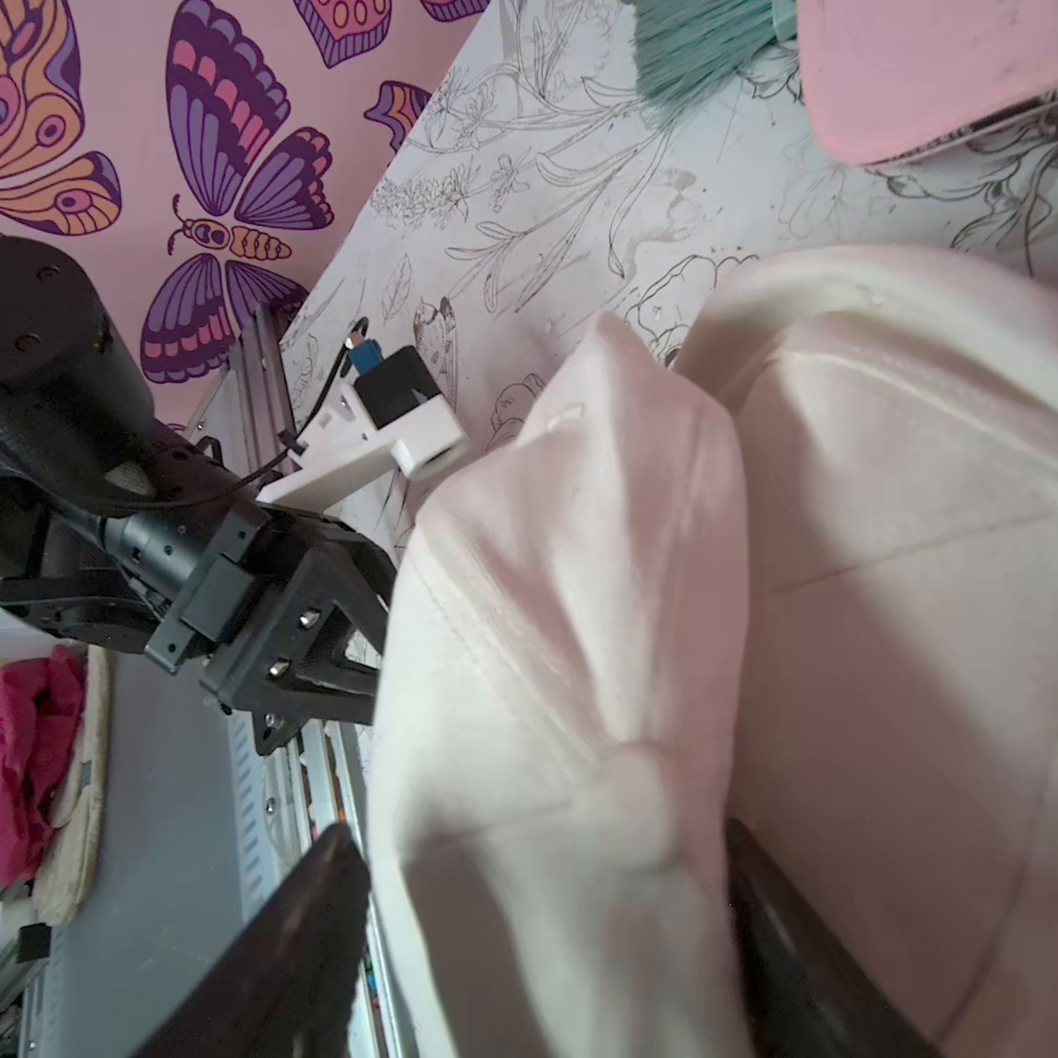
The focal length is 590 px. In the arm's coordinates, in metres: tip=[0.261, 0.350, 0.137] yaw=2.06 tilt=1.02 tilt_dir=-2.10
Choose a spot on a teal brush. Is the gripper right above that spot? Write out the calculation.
Teal brush: at (699, 38)
Going straight down, the gripper lands at: (532, 858)
Gap right in the image ≈ 0.007 m
Gap up in the image ≈ 0.292 m
Image right, in the arm's axes = (cos(yaw), sin(yaw)) = (cos(2.06), sin(2.06)) = (-0.470, 0.883)
Image up, in the arm's axes = (-sin(yaw), cos(yaw)) = (-0.883, -0.470)
Move = gap right × image right + gap up × image up = 0.007 × (-0.470, 0.883) + 0.292 × (-0.883, -0.470) = (-0.261, -0.131) m
Target = tip + move = (0.261, 0.350) + (-0.261, -0.131) = (0.000, 0.219) m
Distance to move = √((-0.261)² + (-0.131)²) = 0.292 m
Lined up (within 0.02 m)? 0.292 ≥ 0.02, so no
